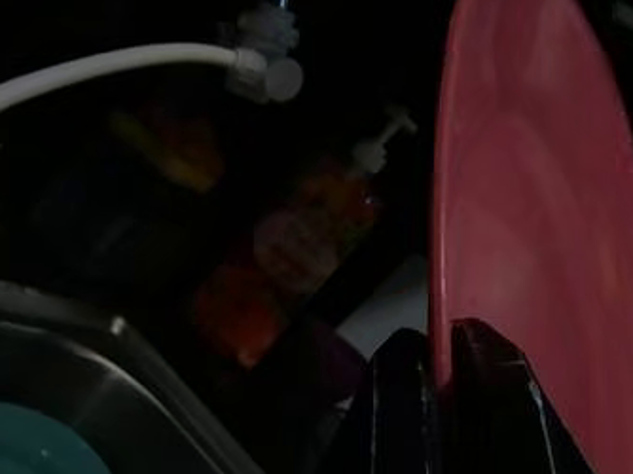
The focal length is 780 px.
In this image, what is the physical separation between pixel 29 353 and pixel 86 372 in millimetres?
45

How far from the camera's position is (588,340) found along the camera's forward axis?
200 mm

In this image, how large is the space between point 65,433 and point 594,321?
461 millimetres

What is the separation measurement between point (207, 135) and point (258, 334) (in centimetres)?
17.6

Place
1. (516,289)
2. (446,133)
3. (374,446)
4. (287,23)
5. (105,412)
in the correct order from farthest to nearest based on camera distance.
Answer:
1. (105,412)
2. (287,23)
3. (516,289)
4. (446,133)
5. (374,446)

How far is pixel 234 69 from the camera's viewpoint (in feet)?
1.49

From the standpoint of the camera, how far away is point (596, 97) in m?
0.22

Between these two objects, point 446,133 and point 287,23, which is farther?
point 287,23

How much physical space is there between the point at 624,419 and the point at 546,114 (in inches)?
3.38

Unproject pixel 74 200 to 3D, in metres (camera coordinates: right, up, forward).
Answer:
(-0.182, 0.028, 0.604)

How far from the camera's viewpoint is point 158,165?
0.59 m

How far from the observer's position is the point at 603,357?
20.5 centimetres

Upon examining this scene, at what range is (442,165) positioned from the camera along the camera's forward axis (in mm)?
111

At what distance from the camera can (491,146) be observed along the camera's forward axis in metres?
0.17

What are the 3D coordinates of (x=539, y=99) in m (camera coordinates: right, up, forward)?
(0.057, 0.035, 0.195)

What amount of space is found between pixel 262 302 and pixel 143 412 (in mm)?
141

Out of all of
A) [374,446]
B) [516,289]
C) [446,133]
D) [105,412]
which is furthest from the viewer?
[105,412]

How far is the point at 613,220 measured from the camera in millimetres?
227

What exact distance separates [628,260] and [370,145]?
46.8 cm

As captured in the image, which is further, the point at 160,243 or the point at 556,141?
the point at 160,243

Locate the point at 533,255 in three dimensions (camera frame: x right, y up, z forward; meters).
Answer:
(0.052, -0.004, 0.185)

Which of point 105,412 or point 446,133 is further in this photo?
point 105,412

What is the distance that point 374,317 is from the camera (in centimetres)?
82.7
